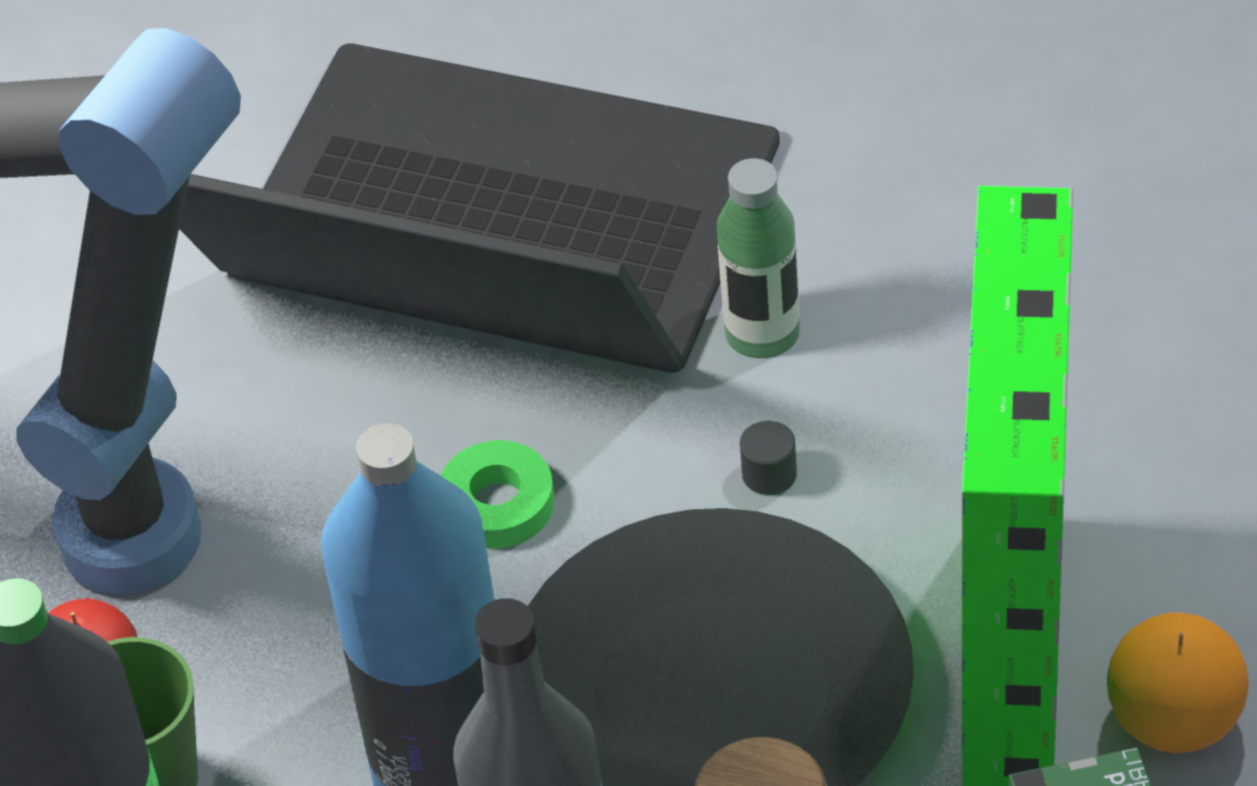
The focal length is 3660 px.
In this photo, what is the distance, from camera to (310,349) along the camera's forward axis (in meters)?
2.377

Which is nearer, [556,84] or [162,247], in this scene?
[162,247]

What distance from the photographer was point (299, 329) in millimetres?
2388

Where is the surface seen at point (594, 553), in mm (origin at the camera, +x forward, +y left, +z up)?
(2226, 21, -98)

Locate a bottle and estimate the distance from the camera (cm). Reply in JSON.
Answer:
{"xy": [758, 263], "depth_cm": 227.5}

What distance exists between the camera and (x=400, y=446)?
1916 millimetres

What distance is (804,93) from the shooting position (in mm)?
2493

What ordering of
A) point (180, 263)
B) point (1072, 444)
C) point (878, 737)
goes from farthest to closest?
point (180, 263) > point (1072, 444) > point (878, 737)

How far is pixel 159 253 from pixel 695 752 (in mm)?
438

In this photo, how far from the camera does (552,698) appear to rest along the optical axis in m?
1.904

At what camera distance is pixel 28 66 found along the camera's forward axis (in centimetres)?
256.3

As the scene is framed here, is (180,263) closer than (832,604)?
No

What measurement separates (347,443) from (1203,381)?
54.3 cm

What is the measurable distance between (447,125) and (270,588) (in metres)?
0.390

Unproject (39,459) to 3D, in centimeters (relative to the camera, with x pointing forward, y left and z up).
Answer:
(218.5, 35.2, -4.0)

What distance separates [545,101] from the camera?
248.9cm

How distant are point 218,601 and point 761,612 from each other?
13.18 inches

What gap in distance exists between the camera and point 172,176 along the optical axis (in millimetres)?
1900
